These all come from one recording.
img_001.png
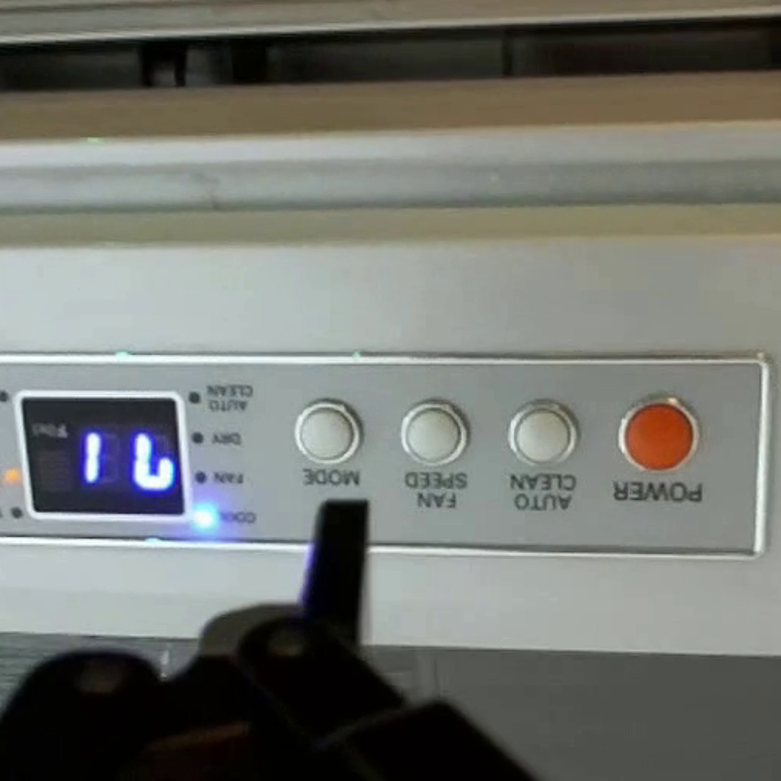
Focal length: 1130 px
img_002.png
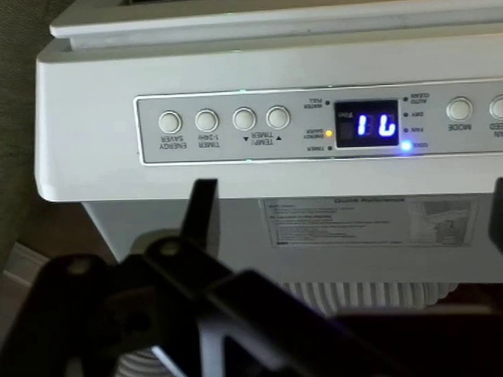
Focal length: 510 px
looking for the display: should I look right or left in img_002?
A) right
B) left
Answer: A)
